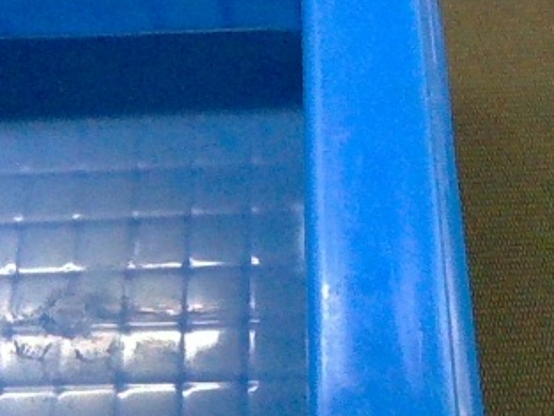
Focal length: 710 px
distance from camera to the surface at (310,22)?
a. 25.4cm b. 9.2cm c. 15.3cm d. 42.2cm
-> b. 9.2cm
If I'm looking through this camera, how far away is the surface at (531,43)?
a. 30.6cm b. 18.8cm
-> a. 30.6cm
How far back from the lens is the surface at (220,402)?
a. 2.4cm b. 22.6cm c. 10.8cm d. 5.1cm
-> b. 22.6cm
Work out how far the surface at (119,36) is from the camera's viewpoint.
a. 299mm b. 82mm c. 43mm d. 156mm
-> a. 299mm
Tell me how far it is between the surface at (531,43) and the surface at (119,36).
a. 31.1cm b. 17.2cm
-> b. 17.2cm
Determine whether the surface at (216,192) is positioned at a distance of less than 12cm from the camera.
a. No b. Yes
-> a. No
